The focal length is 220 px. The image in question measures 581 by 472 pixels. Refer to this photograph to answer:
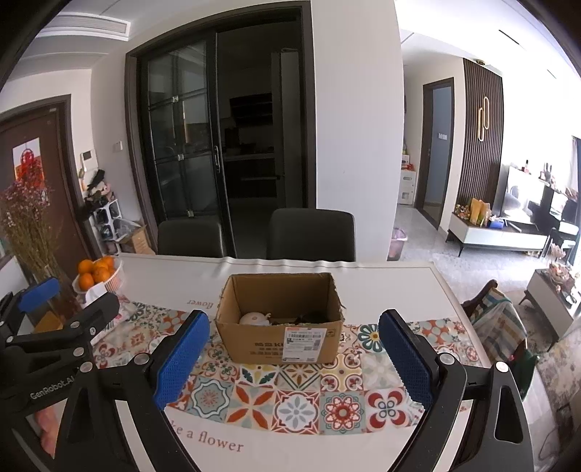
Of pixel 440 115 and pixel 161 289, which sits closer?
pixel 161 289

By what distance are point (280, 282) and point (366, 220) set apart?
1.270m

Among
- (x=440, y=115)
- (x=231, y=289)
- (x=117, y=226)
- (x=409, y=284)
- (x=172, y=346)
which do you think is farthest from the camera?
(x=440, y=115)

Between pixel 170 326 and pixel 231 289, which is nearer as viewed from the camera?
pixel 231 289

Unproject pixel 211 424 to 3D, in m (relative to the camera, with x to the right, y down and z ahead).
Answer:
(-0.162, 0.347, 0.321)

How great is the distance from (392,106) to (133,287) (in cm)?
173.4

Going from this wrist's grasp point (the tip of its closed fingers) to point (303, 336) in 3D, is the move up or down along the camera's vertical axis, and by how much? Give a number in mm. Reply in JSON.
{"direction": "down", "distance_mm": 124}

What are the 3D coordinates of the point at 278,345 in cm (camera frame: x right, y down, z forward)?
(-3.0, 18.7, 41.0)

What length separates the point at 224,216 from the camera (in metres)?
1.808

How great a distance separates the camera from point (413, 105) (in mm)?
2818

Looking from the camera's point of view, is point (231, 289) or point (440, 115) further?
point (440, 115)

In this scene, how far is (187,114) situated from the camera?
1388 millimetres

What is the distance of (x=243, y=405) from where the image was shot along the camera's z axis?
367 millimetres

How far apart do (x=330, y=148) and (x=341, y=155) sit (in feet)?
0.287

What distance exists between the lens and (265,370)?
0.447 m

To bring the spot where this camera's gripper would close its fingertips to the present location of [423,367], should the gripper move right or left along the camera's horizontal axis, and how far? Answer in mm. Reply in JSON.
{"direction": "right", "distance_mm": 50}

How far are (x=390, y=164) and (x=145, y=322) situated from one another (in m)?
1.605

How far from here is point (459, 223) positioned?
2.022 meters

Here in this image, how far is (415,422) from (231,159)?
12.002 ft

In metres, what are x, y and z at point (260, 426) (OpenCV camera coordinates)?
(-0.064, 0.338, 0.328)

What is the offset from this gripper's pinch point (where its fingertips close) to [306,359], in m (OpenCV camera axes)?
(0.027, 0.200, 0.312)

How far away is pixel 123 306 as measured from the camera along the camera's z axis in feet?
1.759

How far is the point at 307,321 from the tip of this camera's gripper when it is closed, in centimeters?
41.3

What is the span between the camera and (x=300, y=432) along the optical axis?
1.042 feet

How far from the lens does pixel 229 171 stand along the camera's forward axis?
3412 mm

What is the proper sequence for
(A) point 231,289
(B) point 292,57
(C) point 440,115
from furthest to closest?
1. (C) point 440,115
2. (B) point 292,57
3. (A) point 231,289

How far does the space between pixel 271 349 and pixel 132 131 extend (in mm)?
2027
